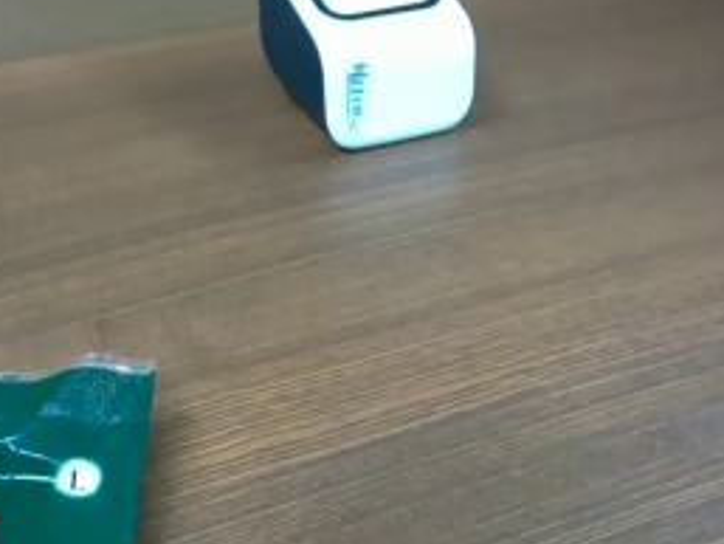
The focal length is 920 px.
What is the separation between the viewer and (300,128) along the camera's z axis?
0.510 metres

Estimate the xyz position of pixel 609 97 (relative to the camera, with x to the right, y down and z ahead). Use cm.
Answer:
(14.3, -10.1, 55.9)

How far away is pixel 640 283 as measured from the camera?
1.336 ft

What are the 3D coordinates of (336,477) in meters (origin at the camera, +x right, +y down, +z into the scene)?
(-0.009, 0.070, 0.308)

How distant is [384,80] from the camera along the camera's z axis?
475mm

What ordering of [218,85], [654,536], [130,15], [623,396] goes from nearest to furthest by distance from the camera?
1. [654,536]
2. [623,396]
3. [218,85]
4. [130,15]

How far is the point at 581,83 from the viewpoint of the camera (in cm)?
57.2

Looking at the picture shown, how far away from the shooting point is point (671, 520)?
0.304m

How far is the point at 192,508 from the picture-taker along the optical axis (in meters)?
0.292

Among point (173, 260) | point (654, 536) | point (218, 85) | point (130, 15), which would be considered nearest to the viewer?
point (654, 536)

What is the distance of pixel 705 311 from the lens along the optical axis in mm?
395

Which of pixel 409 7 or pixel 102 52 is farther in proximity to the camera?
pixel 102 52

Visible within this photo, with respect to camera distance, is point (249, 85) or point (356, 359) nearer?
point (356, 359)

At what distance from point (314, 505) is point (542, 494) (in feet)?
0.249

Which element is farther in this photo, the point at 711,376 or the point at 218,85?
the point at 218,85

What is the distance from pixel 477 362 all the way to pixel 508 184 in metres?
0.140

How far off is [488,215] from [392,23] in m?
0.113

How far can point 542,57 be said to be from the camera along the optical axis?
601 mm

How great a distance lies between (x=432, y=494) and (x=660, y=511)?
7.3cm

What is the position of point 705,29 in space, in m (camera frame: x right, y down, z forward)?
(0.228, -0.162, 0.649)

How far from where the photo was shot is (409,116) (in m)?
0.494

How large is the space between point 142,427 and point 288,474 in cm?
5.2

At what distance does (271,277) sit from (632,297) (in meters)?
0.152
